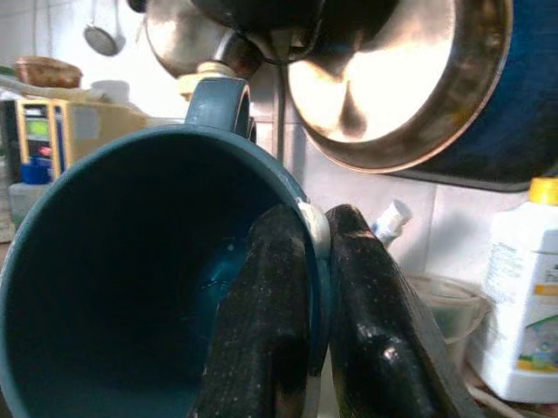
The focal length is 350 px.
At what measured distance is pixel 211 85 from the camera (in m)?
0.122

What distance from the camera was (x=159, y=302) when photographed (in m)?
0.151

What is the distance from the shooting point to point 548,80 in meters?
0.340

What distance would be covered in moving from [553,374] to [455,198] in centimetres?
20.3

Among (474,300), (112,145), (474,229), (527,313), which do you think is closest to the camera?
(112,145)

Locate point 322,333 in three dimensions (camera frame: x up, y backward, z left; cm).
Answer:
(-2.8, -7.6, -0.9)

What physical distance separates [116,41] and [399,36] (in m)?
0.558

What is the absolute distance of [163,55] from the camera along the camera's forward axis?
485 millimetres

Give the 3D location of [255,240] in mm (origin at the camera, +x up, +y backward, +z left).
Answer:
(-8, -77, 5)

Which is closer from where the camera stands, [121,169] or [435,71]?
[121,169]

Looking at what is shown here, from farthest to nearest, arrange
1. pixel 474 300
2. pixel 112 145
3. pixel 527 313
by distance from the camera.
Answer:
pixel 474 300 > pixel 527 313 > pixel 112 145

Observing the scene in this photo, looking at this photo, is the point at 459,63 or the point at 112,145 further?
the point at 459,63

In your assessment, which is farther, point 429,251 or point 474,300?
point 429,251

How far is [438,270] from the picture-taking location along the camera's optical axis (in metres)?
0.460

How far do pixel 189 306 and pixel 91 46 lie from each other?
715 millimetres

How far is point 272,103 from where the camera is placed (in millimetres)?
534

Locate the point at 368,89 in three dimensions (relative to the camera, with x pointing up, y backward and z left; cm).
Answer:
(13.1, -39.6, -10.1)

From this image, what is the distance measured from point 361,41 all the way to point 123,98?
0.503m

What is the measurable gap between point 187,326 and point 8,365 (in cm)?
7.6

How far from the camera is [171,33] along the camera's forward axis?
1.558ft

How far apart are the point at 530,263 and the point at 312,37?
0.339 meters

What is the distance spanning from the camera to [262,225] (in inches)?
3.24

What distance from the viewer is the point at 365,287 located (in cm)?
6.2
